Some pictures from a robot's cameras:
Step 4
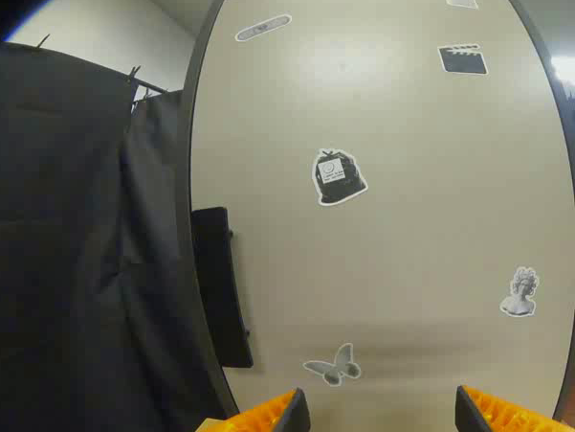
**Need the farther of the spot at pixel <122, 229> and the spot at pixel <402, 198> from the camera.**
The spot at pixel <122, 229>

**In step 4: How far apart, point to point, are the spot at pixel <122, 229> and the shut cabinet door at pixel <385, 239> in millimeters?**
1054 mm

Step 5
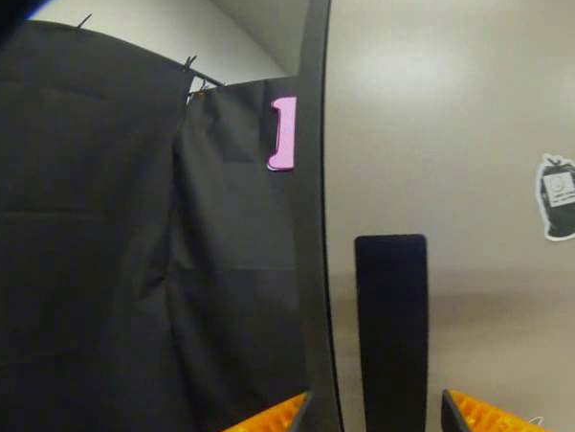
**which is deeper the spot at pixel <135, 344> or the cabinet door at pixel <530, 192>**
The spot at pixel <135, 344>

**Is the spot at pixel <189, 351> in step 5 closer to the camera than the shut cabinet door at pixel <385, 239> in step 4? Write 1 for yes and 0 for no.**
0

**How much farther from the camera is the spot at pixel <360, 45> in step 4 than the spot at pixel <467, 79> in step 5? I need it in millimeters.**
102 mm

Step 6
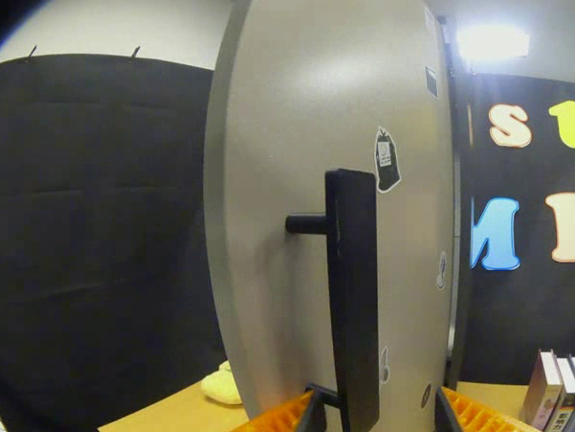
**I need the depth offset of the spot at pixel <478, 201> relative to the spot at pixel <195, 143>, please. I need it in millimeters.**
-291 mm

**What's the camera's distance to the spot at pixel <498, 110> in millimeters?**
919 mm

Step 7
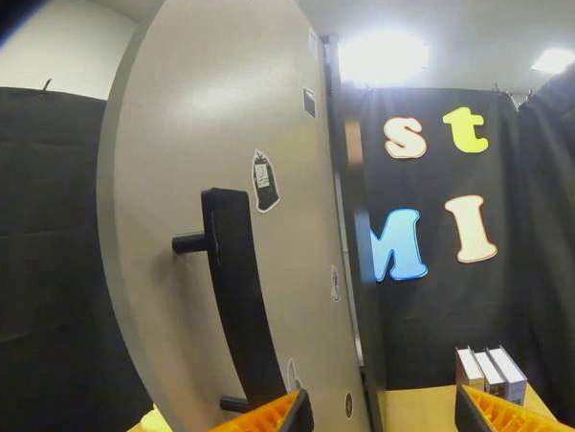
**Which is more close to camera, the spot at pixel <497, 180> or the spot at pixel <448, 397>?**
The spot at pixel <448, 397>

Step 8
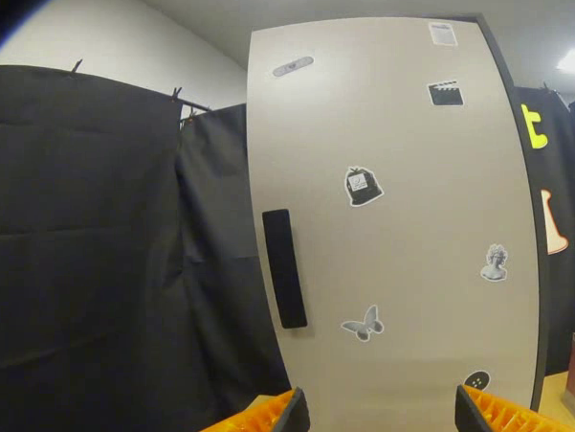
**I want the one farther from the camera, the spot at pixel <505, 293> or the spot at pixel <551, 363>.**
The spot at pixel <551, 363>

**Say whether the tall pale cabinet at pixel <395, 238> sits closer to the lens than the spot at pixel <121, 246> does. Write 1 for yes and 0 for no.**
1

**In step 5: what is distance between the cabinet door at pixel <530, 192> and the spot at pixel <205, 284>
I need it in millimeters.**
898 mm

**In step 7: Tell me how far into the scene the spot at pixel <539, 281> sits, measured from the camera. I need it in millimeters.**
770 mm

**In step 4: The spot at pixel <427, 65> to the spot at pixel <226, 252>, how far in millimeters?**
250 mm

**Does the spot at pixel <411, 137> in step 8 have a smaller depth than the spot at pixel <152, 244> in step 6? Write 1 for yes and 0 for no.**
1

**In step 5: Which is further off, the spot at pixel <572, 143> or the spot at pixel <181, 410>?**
The spot at pixel <181, 410>

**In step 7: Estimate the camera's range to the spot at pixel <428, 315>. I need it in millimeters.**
932 mm

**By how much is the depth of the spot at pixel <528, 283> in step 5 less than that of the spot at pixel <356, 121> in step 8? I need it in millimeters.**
208 mm

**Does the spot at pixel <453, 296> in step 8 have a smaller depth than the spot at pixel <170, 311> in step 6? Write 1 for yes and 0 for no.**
1

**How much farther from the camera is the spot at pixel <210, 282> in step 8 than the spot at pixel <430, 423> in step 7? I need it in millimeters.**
505 mm

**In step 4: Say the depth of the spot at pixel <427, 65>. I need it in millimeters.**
232 mm

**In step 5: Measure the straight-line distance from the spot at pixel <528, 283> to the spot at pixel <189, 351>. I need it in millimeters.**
950 mm

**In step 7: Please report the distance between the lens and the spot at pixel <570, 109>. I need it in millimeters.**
652 mm

